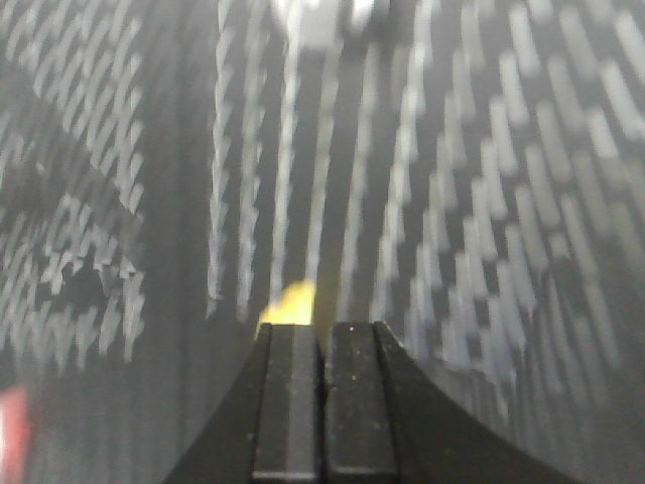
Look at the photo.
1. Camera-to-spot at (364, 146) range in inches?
8.7 inches
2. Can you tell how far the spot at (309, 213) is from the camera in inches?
9.3 inches
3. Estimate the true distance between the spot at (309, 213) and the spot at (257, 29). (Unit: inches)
3.4 inches
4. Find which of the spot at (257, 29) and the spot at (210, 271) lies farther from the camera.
The spot at (210, 271)
